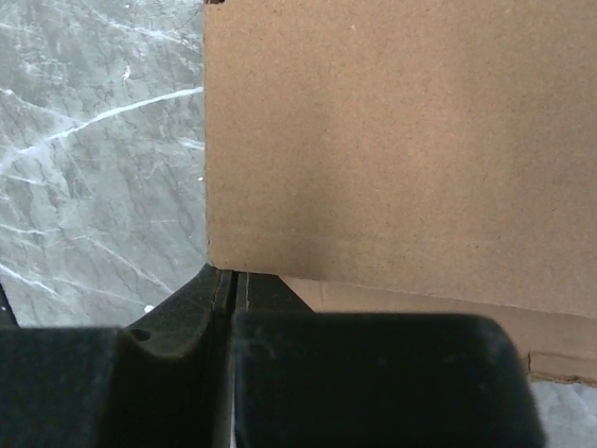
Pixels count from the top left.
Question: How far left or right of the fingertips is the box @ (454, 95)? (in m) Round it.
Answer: It's 0.04 metres right.

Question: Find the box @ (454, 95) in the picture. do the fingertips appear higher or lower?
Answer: The fingertips are lower in the picture.

